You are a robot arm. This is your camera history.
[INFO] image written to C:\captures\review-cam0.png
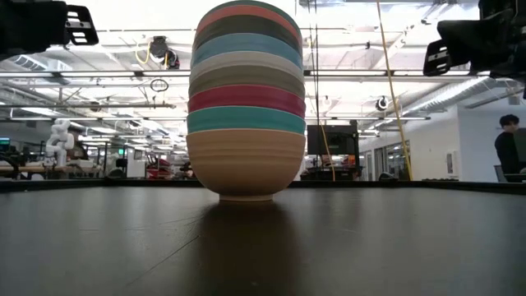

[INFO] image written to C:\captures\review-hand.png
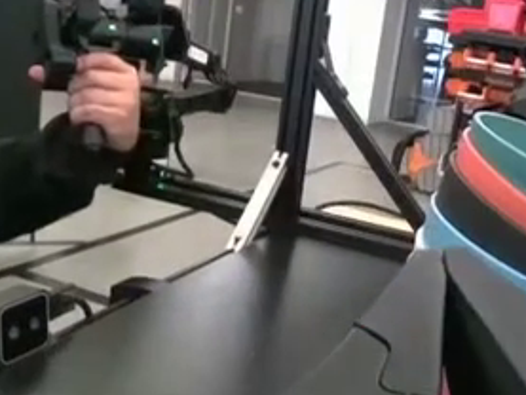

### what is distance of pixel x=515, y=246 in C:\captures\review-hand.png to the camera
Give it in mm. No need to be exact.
272 millimetres

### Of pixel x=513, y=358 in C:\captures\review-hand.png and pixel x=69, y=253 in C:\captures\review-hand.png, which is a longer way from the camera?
pixel x=69, y=253 in C:\captures\review-hand.png

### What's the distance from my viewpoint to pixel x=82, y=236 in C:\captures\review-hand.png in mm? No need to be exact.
2854 millimetres

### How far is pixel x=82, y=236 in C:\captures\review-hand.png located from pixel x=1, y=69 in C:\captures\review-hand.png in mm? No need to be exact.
826 millimetres

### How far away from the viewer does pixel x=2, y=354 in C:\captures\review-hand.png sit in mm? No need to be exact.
462 millimetres

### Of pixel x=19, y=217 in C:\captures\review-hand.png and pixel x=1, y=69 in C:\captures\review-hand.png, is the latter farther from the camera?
yes

